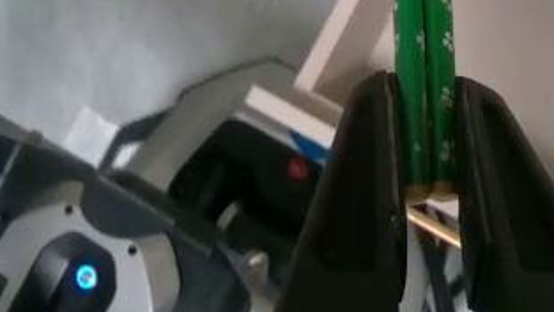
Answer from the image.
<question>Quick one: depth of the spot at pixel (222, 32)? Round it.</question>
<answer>Roughly 43 in.</answer>
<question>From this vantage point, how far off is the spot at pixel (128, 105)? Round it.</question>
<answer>Approximately 48 in.</answer>
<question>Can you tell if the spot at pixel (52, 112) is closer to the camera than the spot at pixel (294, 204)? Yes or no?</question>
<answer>no</answer>
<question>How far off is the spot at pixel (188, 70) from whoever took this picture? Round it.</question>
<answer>45 in or so.</answer>
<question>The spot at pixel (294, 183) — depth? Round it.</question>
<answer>Approximately 34 in.</answer>
